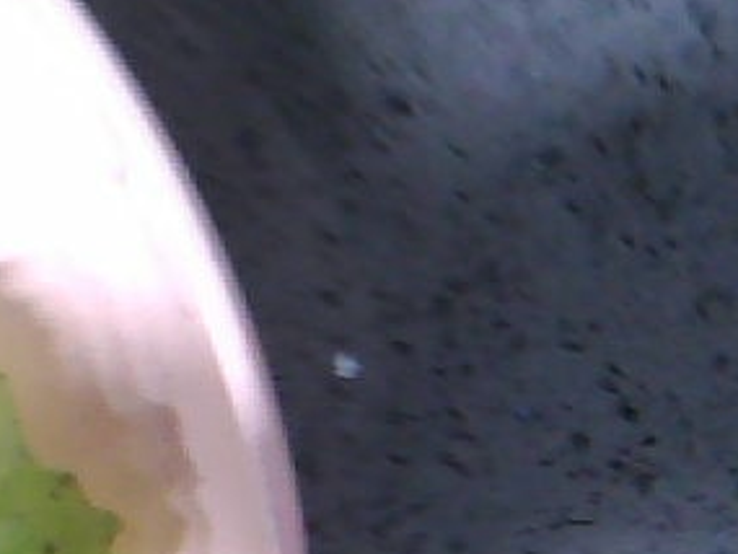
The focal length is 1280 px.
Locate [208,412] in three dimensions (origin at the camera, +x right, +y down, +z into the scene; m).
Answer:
(-0.018, 0.015, 0.139)

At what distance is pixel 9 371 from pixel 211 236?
3.2 centimetres

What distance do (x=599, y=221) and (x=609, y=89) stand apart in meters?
0.017

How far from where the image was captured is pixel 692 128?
16.6 cm

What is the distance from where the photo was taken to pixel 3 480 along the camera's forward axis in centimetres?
14.9

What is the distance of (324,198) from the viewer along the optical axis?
6.58 inches

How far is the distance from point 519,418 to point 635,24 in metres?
0.052

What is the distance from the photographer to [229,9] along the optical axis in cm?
16.6

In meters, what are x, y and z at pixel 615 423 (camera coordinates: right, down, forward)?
(0.032, 0.019, 0.168)

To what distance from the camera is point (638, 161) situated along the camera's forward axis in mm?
167

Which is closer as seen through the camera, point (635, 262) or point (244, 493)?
point (244, 493)

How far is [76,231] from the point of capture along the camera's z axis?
0.486ft

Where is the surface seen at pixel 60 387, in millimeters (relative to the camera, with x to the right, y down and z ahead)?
(-37, 13, 150)

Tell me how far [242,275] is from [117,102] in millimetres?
32

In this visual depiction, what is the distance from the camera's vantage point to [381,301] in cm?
16.8

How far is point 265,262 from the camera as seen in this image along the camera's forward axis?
0.167m

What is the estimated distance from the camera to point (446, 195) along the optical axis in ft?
0.547

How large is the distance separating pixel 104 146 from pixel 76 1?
0.030 meters

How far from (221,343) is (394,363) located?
3.8 centimetres

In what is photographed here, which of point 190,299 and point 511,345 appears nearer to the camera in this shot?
point 190,299

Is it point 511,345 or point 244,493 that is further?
point 511,345
